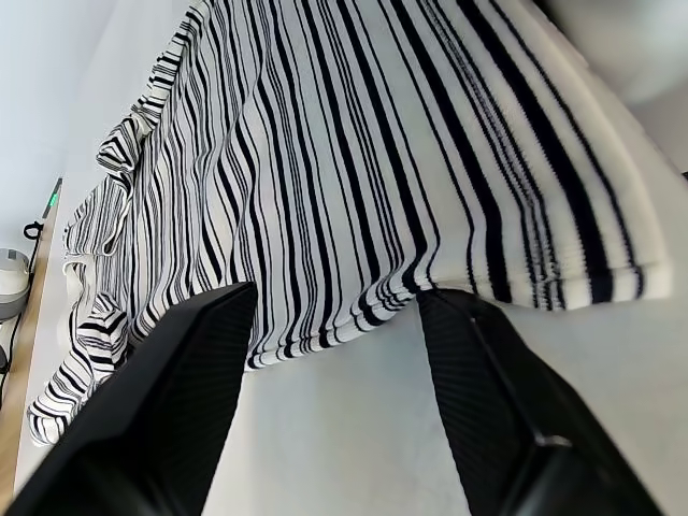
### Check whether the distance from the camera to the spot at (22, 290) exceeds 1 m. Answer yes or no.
no

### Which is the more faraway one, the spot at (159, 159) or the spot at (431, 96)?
the spot at (159, 159)

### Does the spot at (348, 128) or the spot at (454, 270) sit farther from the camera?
the spot at (348, 128)

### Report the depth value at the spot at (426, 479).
0.098 m

